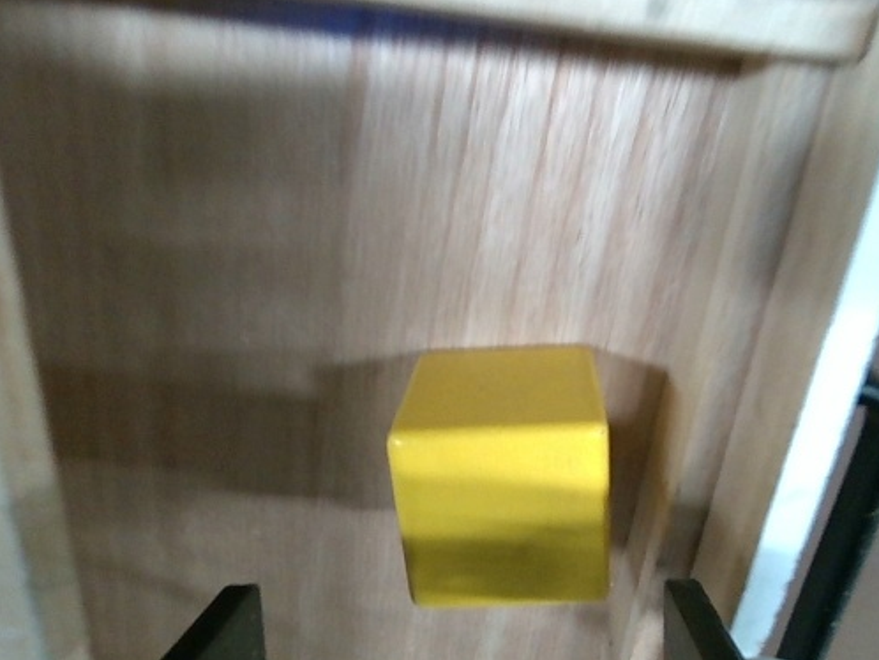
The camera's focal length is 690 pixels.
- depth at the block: 150 mm.
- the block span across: 48 mm.
